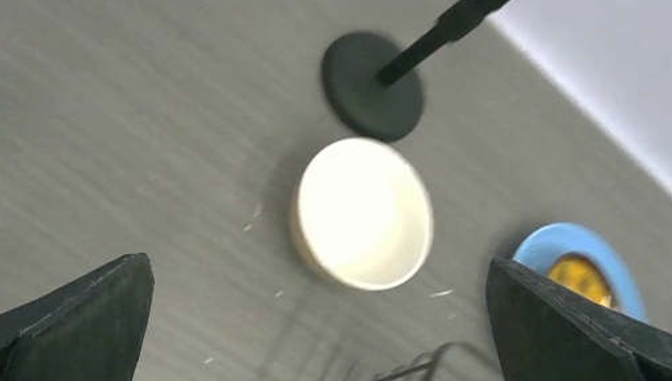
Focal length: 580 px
| farther from camera (the point at (63, 226) vs the beige bowl seen at (364, 213)) | The beige bowl seen at (364, 213) |
| camera depth of the tabletop seen at (95, 119) | 16.1 inches |
| Euclidean the tabletop seen at (95, 119)–the beige bowl seen at (364, 213) | 8.5 inches |
| lens-to-point at (203, 173) distance | 17.3 inches |
